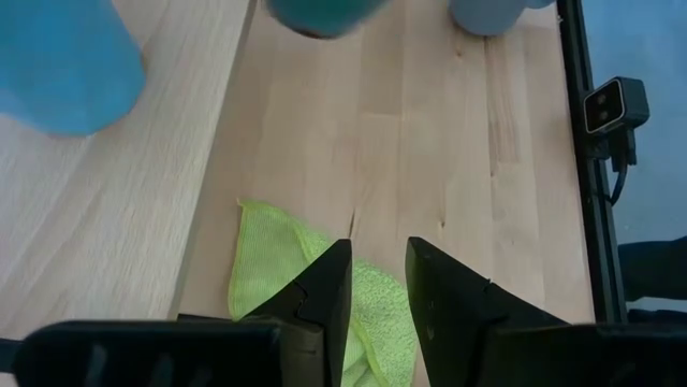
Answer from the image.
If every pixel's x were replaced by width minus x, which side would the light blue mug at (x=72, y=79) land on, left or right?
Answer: right
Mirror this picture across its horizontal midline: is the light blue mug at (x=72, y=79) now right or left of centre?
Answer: left
